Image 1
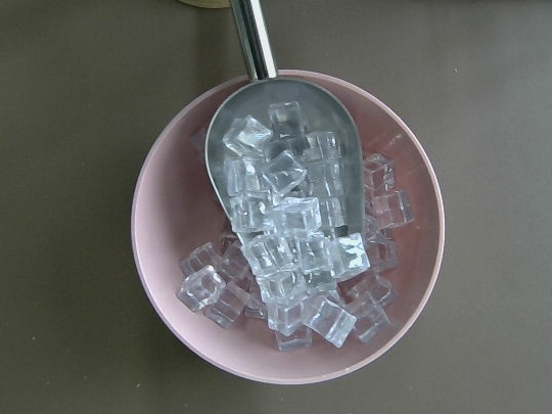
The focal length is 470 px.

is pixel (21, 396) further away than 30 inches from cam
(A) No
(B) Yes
A
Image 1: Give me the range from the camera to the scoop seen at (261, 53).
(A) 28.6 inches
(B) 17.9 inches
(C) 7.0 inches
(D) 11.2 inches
D
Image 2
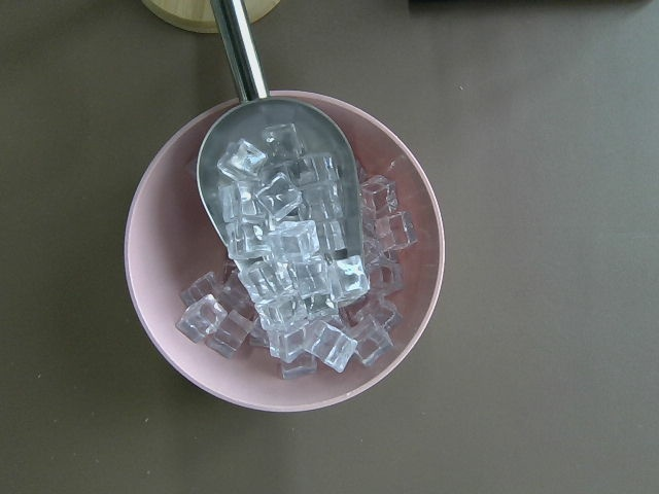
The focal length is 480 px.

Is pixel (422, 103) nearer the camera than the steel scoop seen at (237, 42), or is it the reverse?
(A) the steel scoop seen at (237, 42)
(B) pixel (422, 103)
A
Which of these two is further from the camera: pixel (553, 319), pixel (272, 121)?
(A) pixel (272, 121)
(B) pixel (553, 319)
B
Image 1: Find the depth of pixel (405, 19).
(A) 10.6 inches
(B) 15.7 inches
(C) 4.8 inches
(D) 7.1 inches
B
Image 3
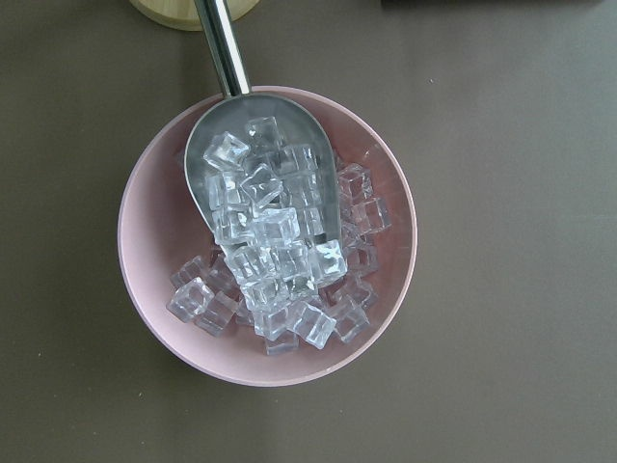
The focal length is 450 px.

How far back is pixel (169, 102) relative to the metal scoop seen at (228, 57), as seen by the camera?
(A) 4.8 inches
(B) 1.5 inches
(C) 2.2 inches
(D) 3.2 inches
A
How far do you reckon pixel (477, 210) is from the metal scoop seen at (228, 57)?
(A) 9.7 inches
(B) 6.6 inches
A
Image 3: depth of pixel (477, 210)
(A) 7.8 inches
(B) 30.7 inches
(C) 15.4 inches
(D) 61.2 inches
C
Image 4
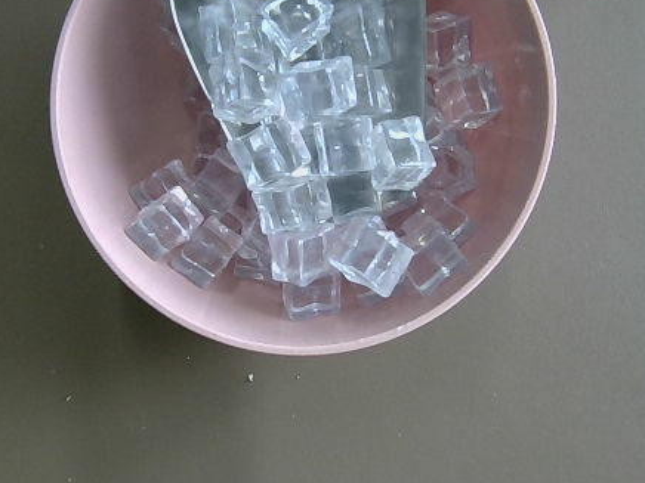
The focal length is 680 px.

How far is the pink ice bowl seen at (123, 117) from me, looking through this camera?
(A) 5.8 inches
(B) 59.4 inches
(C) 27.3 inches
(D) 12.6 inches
D
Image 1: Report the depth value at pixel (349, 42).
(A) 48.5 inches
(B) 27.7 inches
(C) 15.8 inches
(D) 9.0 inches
C
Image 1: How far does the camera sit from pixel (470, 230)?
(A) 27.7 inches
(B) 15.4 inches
B
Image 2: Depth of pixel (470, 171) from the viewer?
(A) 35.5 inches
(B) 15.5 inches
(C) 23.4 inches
B
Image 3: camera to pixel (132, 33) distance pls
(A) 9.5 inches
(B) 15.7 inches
B
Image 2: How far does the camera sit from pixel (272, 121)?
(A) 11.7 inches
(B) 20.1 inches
A
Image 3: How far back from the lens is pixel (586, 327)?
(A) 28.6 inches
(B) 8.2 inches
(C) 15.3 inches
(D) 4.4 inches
C
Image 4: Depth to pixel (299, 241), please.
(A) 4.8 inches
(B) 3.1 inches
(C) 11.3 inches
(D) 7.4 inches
C
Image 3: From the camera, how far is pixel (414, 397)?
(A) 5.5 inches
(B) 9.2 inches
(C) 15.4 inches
C
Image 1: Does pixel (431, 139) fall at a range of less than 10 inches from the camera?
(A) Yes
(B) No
B
